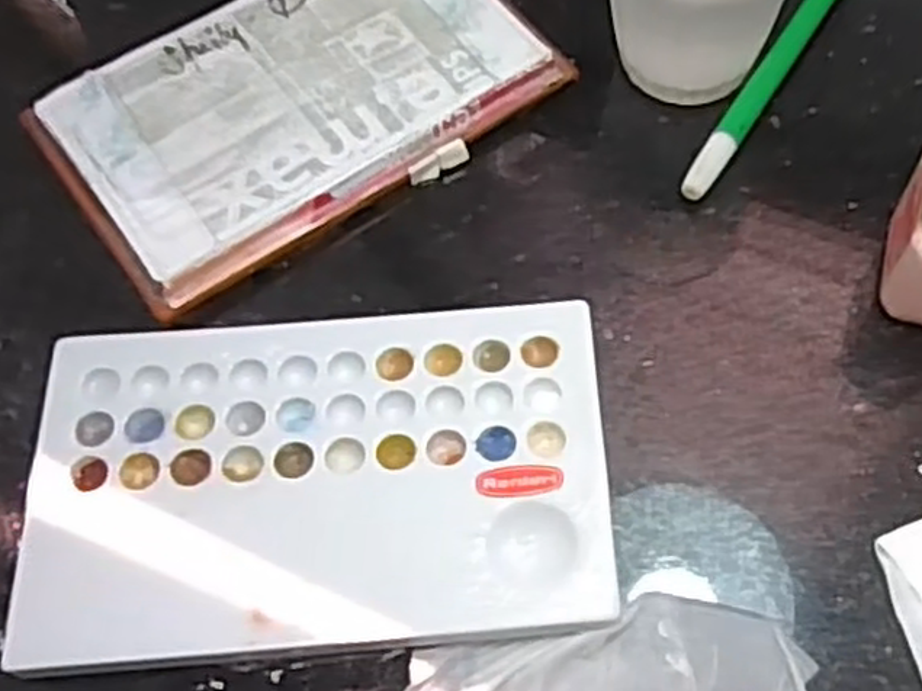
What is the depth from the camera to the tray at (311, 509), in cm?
26.7
